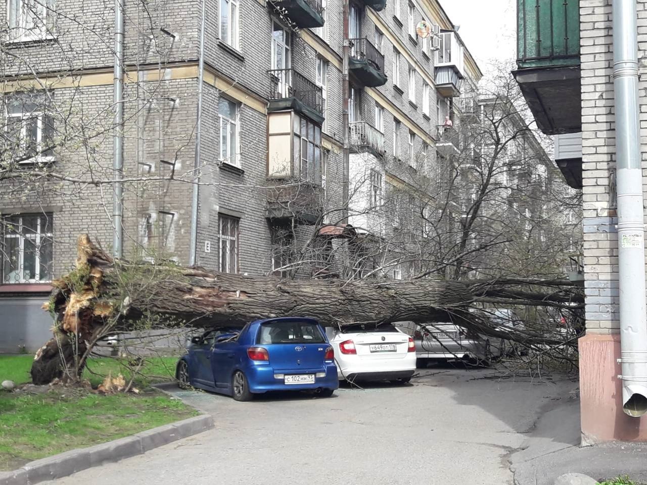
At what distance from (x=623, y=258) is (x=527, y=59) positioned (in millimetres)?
3136

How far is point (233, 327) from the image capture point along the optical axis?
14.5m

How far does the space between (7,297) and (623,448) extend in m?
17.4

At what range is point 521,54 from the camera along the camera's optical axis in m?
9.91

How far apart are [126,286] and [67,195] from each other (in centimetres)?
205

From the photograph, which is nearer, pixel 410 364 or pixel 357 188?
pixel 410 364

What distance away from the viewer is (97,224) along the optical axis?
20.4 metres

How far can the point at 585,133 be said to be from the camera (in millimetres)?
8391

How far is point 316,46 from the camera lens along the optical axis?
28.2 meters

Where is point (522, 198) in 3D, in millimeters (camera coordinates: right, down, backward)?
(5916, -1316, -23953)

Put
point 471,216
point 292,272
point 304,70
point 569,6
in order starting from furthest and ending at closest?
point 304,70 > point 471,216 > point 292,272 > point 569,6

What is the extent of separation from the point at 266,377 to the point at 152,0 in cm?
1142

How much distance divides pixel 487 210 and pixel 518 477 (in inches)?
770

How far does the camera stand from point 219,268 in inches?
853

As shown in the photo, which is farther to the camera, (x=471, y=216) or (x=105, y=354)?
(x=471, y=216)

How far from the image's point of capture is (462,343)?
1759 cm

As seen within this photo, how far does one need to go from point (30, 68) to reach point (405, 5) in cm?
3092

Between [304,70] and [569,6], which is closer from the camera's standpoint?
[569,6]

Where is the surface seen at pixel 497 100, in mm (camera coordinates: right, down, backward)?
(4851, -3961, -22500)

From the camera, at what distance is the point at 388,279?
51.3ft

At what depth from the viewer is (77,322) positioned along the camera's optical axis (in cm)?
1238

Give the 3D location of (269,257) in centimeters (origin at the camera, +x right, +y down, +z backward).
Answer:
(-162, 46, -2422)

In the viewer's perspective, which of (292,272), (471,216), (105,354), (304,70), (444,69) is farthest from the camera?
(444,69)
